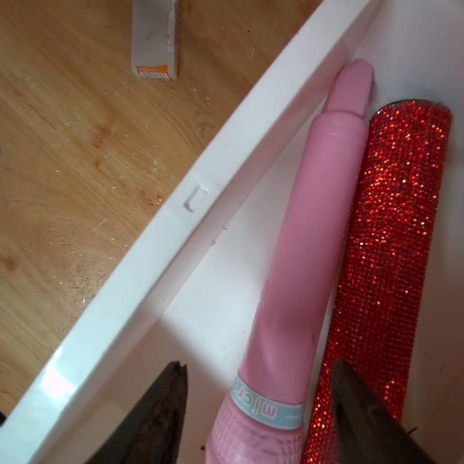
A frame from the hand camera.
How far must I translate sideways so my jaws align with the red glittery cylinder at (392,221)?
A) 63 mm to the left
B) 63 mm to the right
B
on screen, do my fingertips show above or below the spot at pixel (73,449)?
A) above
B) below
A
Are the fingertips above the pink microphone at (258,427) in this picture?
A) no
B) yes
B
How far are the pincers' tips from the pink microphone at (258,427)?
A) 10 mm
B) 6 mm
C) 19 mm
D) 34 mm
D
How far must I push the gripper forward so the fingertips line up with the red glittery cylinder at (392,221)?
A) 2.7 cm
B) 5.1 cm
B
